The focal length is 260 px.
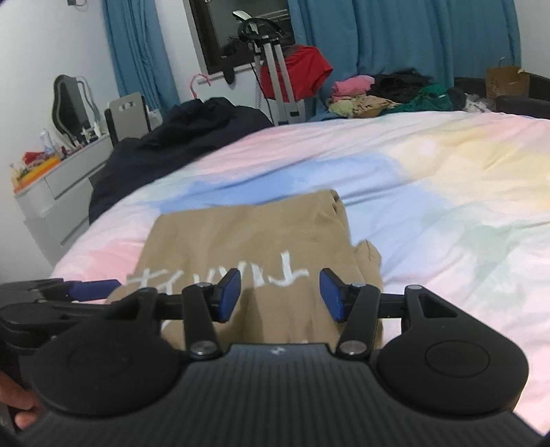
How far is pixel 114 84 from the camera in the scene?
1.628 m

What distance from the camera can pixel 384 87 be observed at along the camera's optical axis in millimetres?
1141

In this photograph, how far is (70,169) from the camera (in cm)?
94.7

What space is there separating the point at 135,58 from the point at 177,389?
219.7 centimetres

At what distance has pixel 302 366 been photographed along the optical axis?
0.166ft

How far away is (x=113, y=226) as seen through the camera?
16.44 inches

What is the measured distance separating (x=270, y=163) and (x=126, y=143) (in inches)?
15.10

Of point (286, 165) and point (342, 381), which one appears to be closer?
point (342, 381)

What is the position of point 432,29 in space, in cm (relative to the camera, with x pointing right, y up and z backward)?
(94.9, 114.6, -103.6)

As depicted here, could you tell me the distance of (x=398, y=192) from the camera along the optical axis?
0.326m

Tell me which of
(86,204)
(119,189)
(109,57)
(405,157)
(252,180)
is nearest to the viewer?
(405,157)

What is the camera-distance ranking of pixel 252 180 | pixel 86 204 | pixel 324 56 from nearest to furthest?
pixel 252 180
pixel 86 204
pixel 324 56

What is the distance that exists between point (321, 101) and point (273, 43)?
18.70 inches

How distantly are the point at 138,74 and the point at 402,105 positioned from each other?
1.859 m

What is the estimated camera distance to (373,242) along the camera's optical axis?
26.1 centimetres

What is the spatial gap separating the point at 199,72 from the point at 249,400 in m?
2.011

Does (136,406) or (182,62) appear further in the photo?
(182,62)

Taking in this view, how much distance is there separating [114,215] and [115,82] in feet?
6.314

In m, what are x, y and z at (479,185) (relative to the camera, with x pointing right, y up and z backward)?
(0.305, 0.045, -0.298)

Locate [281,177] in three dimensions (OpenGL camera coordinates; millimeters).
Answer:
(4, 58, -395)

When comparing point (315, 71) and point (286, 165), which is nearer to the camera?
point (286, 165)

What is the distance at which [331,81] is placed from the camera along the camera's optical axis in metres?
1.313

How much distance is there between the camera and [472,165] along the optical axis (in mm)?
336
